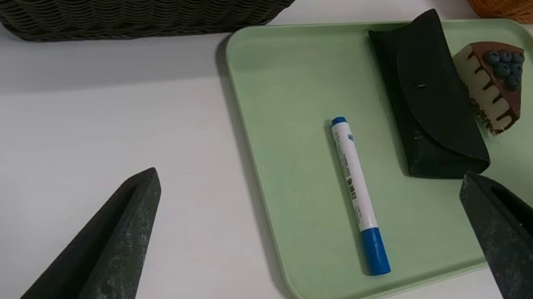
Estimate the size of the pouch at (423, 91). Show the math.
Physical span ~ 16.4 cm
Edges: (401, 25), (452, 178)
Apparent span = sqrt((452 - 401)**2 + (178 - 25)**2) = 161 px
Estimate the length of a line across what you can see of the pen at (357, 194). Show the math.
Physical span ~ 14.4 cm
Edges: (336, 117), (380, 274)
Apparent span = sqrt((380 - 336)**2 + (274 - 117)**2) = 163 px
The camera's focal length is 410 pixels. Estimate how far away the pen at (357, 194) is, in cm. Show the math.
Depth = focal length * physical span / apparent span = 410 * 14.4 / 163 = 36.2 cm
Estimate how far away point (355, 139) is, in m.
0.38
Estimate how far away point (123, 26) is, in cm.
34.3
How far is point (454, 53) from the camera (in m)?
0.46
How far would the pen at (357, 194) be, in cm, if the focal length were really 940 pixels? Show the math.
Depth = focal length * physical span / apparent span = 940 * 14.4 / 163 = 83.0 cm
